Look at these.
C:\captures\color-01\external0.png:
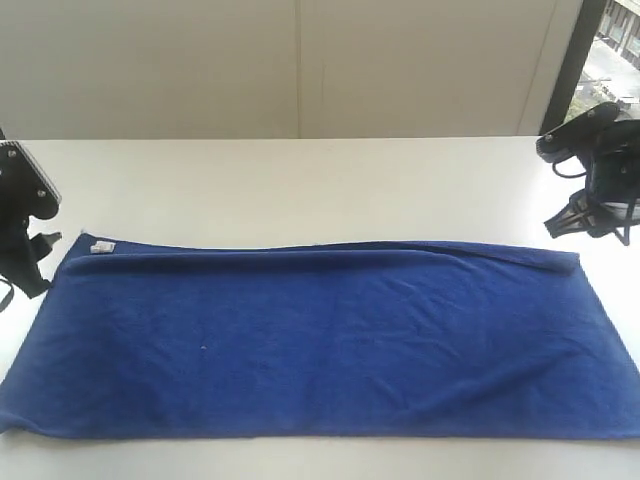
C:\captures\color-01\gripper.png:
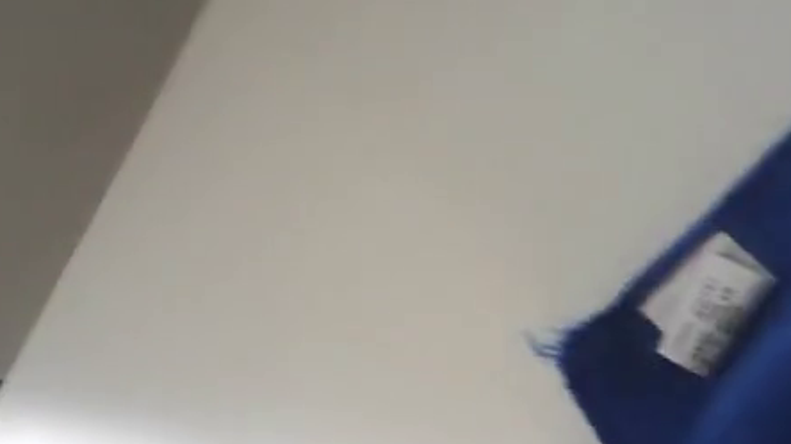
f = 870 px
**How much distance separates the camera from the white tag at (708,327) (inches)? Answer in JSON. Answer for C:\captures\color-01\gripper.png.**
{"estimate_in": 7.7}

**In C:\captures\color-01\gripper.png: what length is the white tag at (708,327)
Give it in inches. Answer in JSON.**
{"estimate_in": 1.2}

